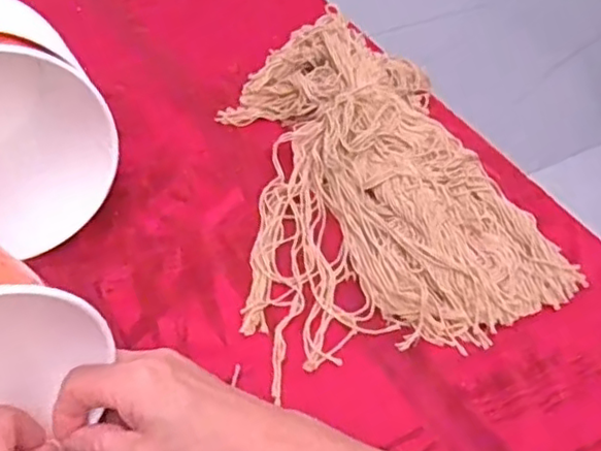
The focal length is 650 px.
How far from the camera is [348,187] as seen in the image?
1.807 ft

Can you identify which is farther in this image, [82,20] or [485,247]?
[82,20]

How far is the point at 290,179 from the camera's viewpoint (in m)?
0.565

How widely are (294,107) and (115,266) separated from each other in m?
0.240

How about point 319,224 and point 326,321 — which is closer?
point 326,321

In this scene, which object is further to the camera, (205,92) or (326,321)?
(205,92)

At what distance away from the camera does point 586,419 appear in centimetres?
43.9

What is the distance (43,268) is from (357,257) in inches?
9.22

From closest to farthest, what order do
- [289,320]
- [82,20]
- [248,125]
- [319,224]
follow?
[289,320] → [319,224] → [248,125] → [82,20]

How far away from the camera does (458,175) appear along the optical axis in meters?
0.562

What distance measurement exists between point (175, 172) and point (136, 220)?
0.066 metres

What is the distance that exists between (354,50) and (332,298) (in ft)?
0.904

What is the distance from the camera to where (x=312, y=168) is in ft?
1.860

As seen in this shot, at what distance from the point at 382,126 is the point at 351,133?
0.030 metres

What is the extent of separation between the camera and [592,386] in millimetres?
455

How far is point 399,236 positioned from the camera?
0.516 metres

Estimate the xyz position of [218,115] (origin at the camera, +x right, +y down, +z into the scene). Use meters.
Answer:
(-0.080, -0.107, 0.634)

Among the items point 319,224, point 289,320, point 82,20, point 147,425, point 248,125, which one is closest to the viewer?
point 147,425

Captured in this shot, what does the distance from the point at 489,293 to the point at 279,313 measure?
0.157 meters

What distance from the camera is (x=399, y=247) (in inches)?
20.09

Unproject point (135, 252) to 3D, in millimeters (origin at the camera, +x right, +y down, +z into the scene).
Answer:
(-127, 21, 501)

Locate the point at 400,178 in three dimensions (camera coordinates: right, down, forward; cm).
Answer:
(8.6, -4.1, 55.6)

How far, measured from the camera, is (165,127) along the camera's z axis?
0.610 m
